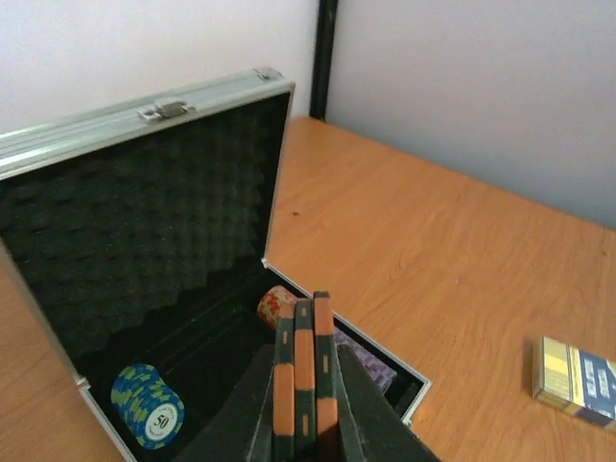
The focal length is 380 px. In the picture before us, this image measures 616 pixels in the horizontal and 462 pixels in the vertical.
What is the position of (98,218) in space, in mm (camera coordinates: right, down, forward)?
(-127, -9, 230)

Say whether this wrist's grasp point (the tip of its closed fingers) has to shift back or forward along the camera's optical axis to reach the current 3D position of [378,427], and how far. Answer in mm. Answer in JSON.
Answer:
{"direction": "back", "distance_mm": 40}

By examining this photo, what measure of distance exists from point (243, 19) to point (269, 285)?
0.44 metres

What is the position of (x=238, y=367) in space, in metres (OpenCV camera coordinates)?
(-0.061, 0.125, 0.349)

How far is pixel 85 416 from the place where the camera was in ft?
1.02

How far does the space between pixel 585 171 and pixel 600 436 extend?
45.4 centimetres

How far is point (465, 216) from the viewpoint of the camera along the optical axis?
0.58m

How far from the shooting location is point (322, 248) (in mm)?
498

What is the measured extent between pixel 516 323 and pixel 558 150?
0.37 meters

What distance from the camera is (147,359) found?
321mm

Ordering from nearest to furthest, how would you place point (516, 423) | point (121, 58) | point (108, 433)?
point (108, 433) → point (516, 423) → point (121, 58)

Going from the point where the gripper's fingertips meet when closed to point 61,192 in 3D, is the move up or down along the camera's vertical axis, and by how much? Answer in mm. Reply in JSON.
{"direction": "up", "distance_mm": 56}

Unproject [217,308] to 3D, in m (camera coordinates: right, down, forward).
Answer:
(-0.085, 0.074, 0.368)

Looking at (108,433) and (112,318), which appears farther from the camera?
(112,318)

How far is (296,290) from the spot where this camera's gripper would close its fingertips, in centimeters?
30.1

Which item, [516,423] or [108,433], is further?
[516,423]

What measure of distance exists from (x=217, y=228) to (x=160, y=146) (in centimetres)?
11.8

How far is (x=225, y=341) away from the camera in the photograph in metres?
0.37

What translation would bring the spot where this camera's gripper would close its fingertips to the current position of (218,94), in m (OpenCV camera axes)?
(-0.056, -0.124, 0.148)

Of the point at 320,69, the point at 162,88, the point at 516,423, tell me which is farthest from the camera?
the point at 320,69

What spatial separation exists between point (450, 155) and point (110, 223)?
671mm

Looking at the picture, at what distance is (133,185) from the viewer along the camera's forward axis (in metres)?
0.23

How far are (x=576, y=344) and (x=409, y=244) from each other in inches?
8.49

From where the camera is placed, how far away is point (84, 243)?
0.23 meters

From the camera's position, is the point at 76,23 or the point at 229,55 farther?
the point at 229,55

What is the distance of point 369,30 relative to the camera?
28.59 inches

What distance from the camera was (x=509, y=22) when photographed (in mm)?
588
